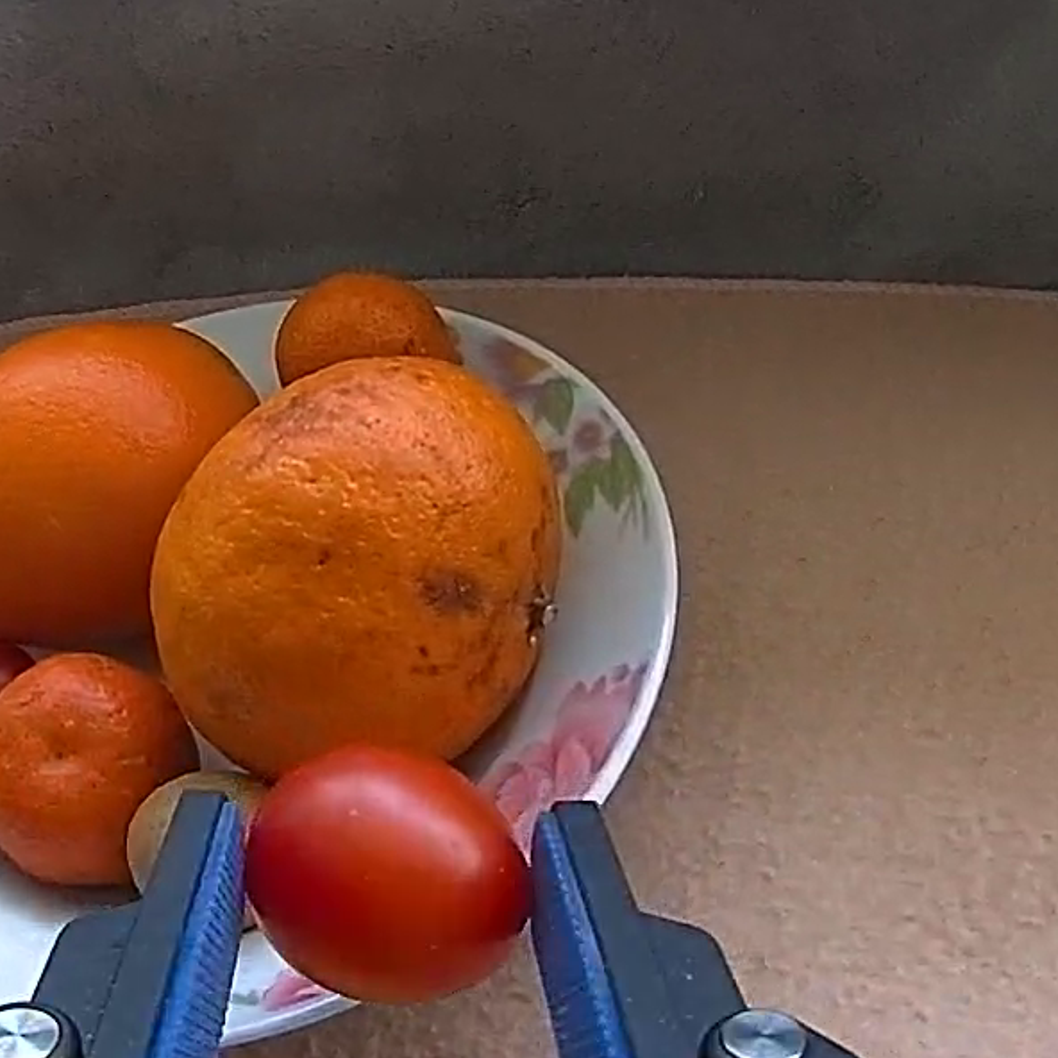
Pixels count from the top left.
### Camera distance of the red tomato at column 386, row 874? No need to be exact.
From the lens, the red tomato at column 386, row 874 is about 11 cm away.

